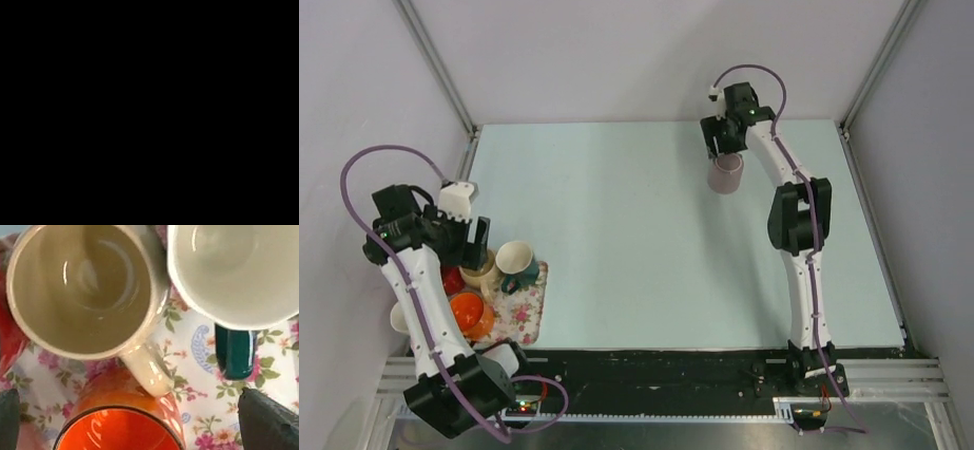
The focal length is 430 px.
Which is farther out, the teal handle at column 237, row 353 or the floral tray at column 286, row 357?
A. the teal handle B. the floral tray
B
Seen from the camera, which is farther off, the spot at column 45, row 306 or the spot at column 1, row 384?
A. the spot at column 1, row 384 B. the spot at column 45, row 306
A
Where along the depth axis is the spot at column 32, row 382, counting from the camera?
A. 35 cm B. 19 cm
A
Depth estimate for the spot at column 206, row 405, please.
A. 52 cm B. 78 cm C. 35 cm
C
